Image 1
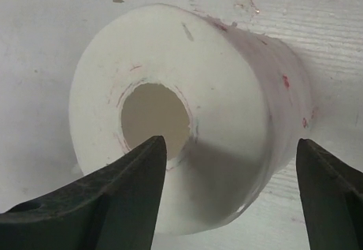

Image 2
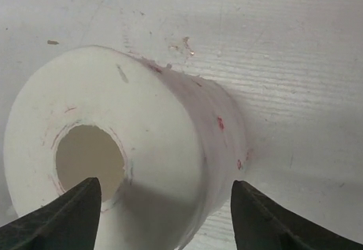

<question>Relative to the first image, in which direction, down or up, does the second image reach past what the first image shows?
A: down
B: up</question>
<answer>B</answer>
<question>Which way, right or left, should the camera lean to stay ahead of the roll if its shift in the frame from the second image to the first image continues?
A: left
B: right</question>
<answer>B</answer>
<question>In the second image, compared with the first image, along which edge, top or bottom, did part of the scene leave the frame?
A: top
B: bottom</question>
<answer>B</answer>
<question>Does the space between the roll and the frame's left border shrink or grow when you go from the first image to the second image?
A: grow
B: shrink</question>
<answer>B</answer>
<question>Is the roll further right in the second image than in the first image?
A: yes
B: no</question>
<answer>B</answer>
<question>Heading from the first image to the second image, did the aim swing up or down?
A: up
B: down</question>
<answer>A</answer>
